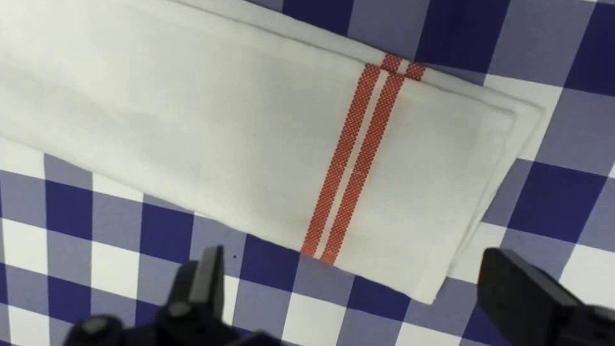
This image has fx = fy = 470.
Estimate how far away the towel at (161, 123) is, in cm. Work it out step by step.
True size ≈ 13.2 cm
Opposite edges: (137, 188), (206, 10)
Size in pixels = √((206 − 137)² + (188 − 10)²) = 191 px
Depth = focal length × true size / size in pixels = 470 × 13.2 / 191 = 32.5 cm
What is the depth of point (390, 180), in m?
0.298
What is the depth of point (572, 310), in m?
0.124
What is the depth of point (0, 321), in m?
0.433
